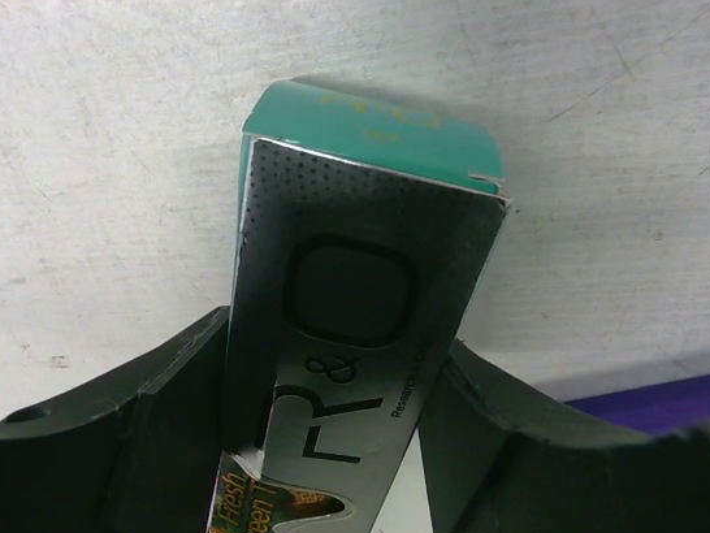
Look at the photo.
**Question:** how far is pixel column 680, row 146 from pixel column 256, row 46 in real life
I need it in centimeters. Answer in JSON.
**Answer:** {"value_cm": 10.3}

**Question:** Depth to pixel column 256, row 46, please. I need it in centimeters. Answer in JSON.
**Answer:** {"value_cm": 11.9}

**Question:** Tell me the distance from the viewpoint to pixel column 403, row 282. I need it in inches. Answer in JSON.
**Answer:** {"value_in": 3.8}

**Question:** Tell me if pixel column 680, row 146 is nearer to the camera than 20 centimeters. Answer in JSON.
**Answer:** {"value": true}

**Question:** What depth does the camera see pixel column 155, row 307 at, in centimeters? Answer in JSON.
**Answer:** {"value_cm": 16.3}

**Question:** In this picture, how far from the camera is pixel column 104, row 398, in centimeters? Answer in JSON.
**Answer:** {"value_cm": 8.1}

